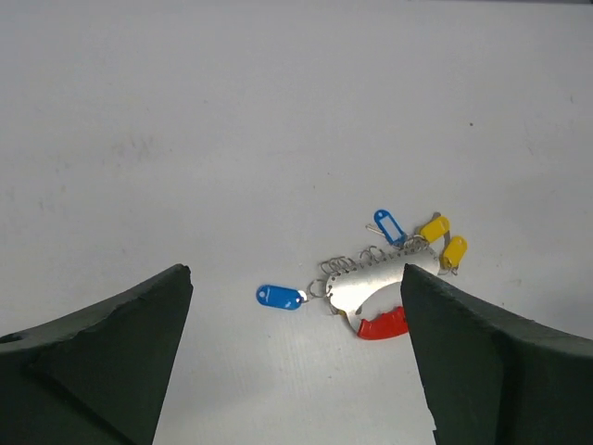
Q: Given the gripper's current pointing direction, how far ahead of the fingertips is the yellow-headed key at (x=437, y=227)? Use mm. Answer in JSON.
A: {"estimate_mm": 207}
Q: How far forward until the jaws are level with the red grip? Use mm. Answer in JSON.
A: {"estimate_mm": 92}
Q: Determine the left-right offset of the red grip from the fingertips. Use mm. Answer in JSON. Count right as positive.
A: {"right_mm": 102}
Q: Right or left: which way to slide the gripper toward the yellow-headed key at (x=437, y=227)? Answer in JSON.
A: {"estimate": "right"}
